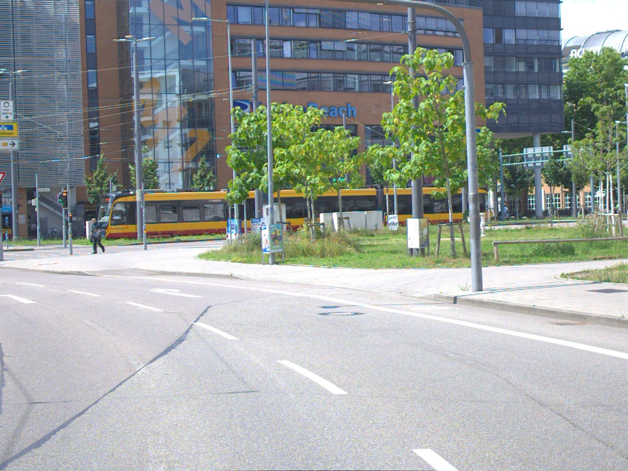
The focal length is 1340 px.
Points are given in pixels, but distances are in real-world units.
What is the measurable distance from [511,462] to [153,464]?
2268 millimetres

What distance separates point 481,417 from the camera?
10.5m

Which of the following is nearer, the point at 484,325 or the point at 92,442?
the point at 92,442

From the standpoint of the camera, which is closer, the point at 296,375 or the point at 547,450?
the point at 547,450

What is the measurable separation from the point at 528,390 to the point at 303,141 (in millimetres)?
34341

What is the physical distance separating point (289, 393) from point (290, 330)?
287 inches

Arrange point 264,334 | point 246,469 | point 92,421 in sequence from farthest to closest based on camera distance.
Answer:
point 264,334
point 92,421
point 246,469

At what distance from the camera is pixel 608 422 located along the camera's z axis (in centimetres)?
1016

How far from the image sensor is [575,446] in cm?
903

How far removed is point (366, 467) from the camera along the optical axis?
838cm

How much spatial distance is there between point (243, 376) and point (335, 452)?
15.4 feet

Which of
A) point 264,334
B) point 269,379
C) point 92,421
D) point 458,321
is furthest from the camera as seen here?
point 458,321

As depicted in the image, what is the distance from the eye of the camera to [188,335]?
18697 millimetres

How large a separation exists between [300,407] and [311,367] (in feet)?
9.98

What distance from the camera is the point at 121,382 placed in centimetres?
1320

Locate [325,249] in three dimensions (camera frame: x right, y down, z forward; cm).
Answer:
(37, 47, 4416)

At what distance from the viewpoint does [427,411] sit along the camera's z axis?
36.2 feet

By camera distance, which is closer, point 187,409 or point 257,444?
point 257,444

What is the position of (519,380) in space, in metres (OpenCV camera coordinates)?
(1.98, 1.39, 12.94)

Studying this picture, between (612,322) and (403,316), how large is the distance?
3.90 metres

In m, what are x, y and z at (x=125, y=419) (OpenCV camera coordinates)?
(-1.50, 1.45, 10.71)

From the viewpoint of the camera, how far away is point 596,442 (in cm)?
934

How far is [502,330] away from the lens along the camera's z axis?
18.9 meters
